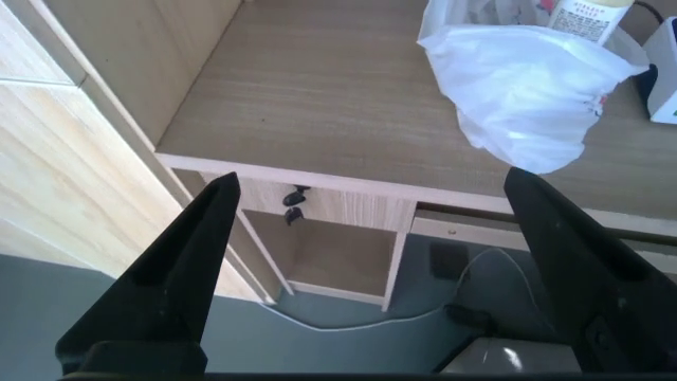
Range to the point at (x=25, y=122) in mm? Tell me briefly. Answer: It's roughly 357 mm from the lens.
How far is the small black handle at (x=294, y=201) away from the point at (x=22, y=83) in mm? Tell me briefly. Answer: 273 mm
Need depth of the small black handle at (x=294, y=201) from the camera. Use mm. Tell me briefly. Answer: Around 411 mm.
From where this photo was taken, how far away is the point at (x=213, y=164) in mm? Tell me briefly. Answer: Around 389 mm.
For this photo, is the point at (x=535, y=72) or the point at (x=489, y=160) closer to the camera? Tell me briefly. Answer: It's the point at (x=535, y=72).
